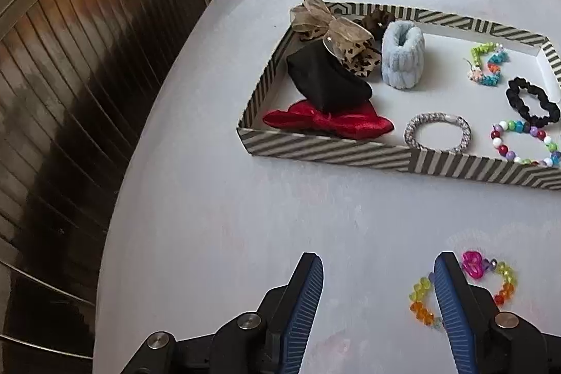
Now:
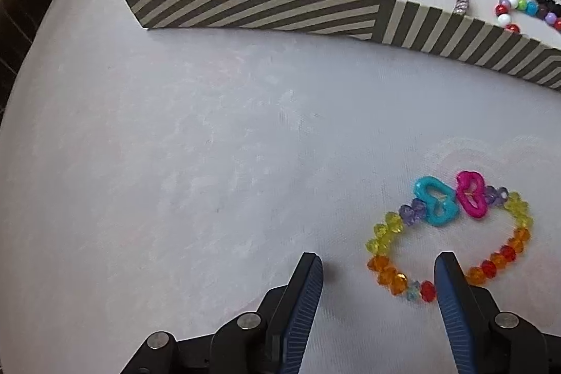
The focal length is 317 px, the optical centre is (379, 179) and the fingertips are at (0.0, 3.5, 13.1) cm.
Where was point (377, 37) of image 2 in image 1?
[411, 169]
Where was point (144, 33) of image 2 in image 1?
[249, 157]
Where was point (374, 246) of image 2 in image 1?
[413, 297]
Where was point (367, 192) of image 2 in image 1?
[409, 267]
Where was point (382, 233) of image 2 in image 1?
[418, 289]
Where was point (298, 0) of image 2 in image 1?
[361, 150]
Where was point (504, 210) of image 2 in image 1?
[495, 273]
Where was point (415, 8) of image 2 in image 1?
[432, 153]
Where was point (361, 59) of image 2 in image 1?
[402, 184]
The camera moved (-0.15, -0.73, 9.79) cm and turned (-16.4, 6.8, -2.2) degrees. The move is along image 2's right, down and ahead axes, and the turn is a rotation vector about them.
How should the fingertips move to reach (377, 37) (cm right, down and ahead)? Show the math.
Same point in image 1: (411, 169)
Lens distortion: too large to triangulate
Depth ≈ 15.4 cm
Right of the camera ≈ -0.1 cm
Down from the camera ≈ -7.4 cm
Offset = (right, down, depth) - fingertips = (-0.1, -7.4, 15.4) - (0.0, 3.5, 13.1) = (-0.1, -10.9, 2.3) cm
Between the fingers? no
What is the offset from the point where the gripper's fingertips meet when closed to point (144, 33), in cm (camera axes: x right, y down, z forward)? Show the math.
Same point in image 1: (249, 157)
Lens distortion: too large to triangulate
Depth ≈ 13.8 cm
Right of the camera ≈ -14.4 cm
Down from the camera ≈ -8.9 cm
Offset = (right, down, depth) - fingertips = (-14.4, -8.9, 13.8) - (0.0, 3.5, 13.1) = (-14.4, -12.4, 0.7) cm
Between the fingers? no
